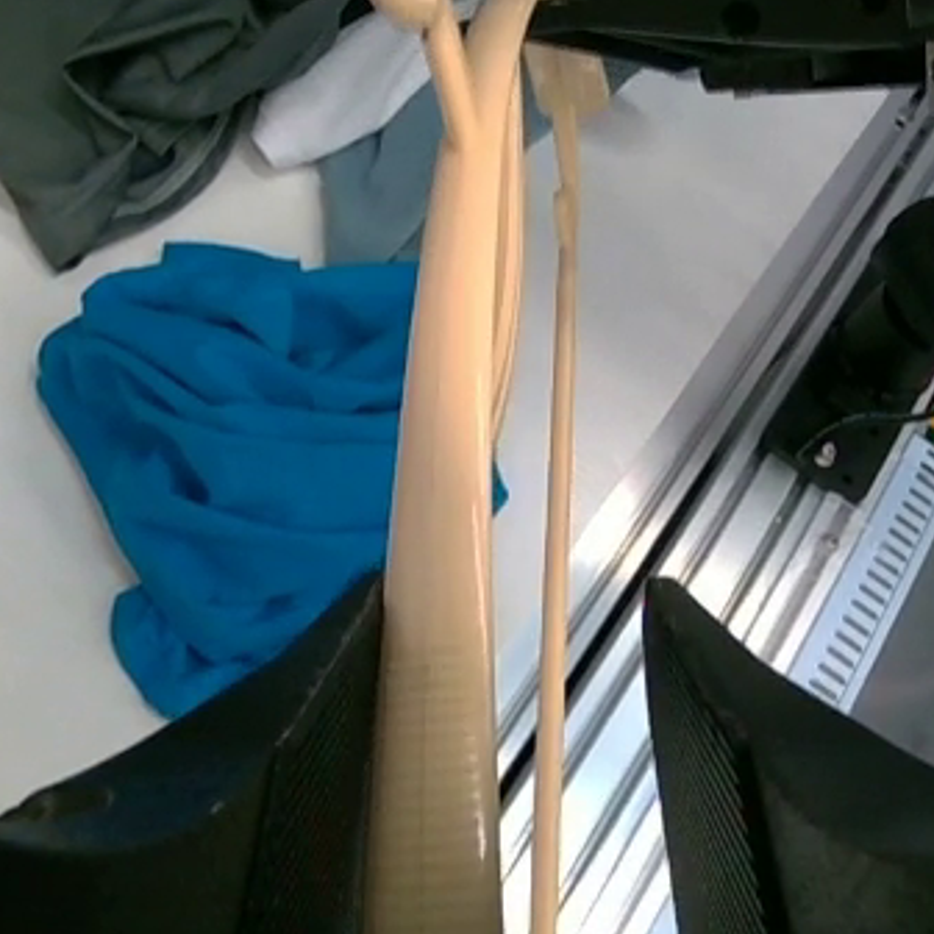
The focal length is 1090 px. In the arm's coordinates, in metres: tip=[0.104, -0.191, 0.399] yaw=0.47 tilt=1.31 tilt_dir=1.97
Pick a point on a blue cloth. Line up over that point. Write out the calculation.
Blue cloth: at (218, 387)
Where the gripper would land: (313, 851)
Offset right in the picture ≈ -0.063 m
Offset up in the picture ≈ 0.172 m
Picture right, in the arm's axes = (cos(yaw), sin(yaw)) = (cos(0.47), sin(0.47)) = (0.892, 0.453)
Picture up, in the arm's axes = (-sin(yaw), cos(yaw)) = (-0.453, 0.892)
Move = offset right × picture right + offset up × picture up = -0.063 × (0.892, 0.453) + 0.172 × (-0.453, 0.892) = (-0.134, 0.125) m
Target = tip + move = (0.104, -0.191) + (-0.134, 0.125) = (-0.030, -0.066) m
Length of the move = √((-0.134)² + 0.125²) = 0.183 m
Lined up before the move (within 0.02 m)? 0.183 ≥ 0.02, so no
